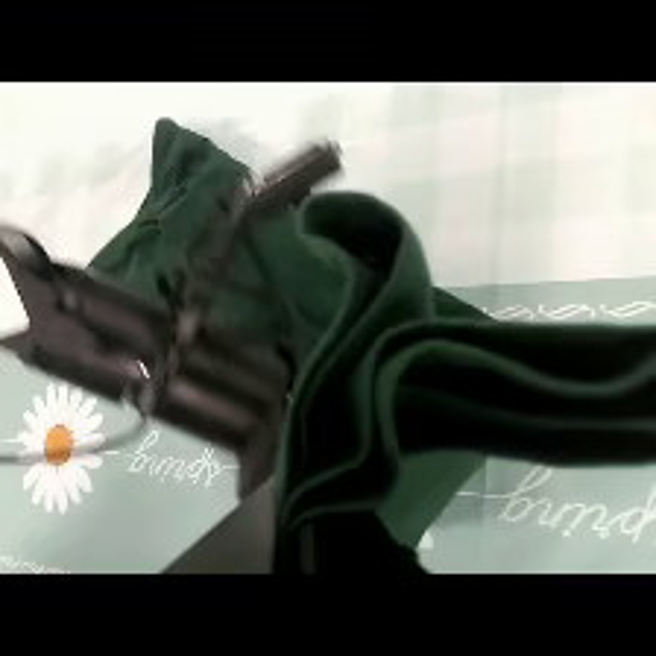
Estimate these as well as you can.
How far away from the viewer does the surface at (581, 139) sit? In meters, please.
Roughly 0.416 m from the viewpoint.

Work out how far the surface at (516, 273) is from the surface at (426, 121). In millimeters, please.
About 132 mm, straight-line.

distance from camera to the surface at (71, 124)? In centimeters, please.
It's 67.9 cm away.

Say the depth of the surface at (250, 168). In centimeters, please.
The depth is 54.9 cm.

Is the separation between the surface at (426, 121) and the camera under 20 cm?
No.

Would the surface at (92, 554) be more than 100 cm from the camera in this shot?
No.

